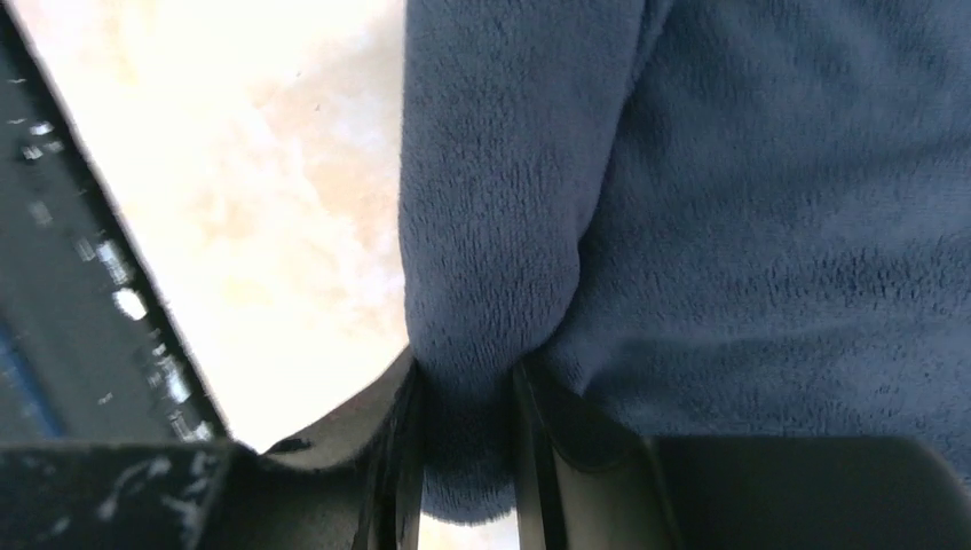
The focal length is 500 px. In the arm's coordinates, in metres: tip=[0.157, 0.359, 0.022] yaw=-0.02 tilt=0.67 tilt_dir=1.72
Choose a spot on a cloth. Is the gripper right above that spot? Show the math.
Cloth: pixel (686, 160)
Going straight down, the gripper lands at: (472, 346)
Error right in the picture ≈ 0.057 m
Error up in the picture ≈ 0.055 m
Picture right, in the arm's axes = (cos(yaw), sin(yaw)) = (cos(-0.02), sin(-0.02)) = (1.000, -0.020)
Picture up, in the arm's axes = (-sin(yaw), cos(yaw)) = (0.020, 1.000)
Move = error right · picture right + error up · picture up = 0.057 · (1.000, -0.020) + 0.055 · (0.020, 1.000) = (0.058, 0.054) m
Target = tip + move = (0.157, 0.359) + (0.058, 0.054) = (0.215, 0.413) m
Distance to move = √(0.058² + 0.054²) = 0.079 m
Lined up (within 0.02 m)? 0.079 ≥ 0.02, so no
